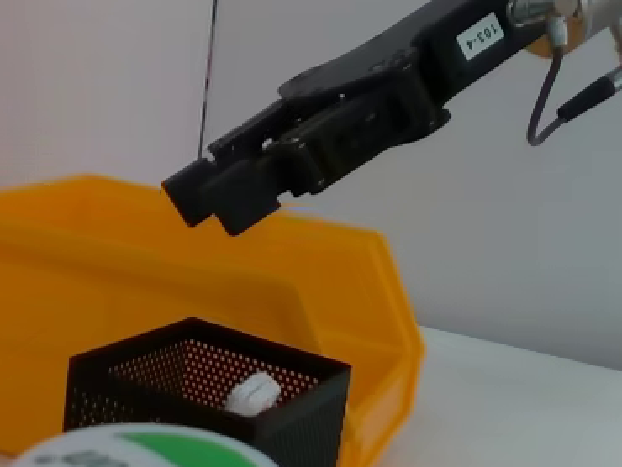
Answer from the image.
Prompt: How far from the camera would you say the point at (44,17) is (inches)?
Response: 24.5 inches.

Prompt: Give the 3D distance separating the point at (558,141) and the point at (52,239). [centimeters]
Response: 44.9 centimeters.

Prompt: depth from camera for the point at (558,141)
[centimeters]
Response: 78.2 centimeters.

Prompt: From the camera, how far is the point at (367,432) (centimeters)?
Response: 46.2 centimeters.

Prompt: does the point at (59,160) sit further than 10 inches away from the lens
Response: Yep.

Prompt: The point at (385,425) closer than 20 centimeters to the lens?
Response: Nope.

